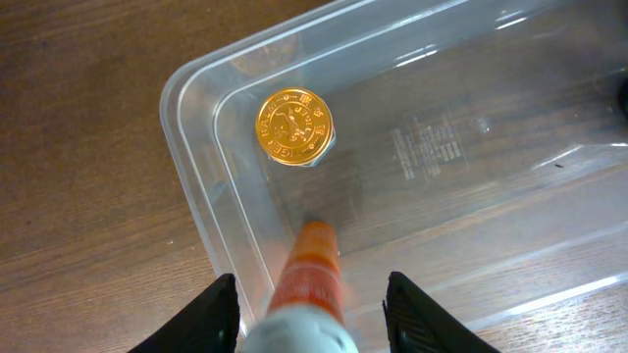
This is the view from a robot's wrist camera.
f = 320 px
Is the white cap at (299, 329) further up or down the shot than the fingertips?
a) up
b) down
b)
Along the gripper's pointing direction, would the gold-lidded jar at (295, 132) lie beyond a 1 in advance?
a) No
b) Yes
b)
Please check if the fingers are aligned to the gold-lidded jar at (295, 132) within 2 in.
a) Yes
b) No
a)
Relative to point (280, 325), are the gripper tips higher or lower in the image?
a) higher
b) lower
a)
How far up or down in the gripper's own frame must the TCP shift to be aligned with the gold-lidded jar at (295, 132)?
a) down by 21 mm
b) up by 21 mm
b)
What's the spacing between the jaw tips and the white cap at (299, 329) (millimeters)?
16 mm
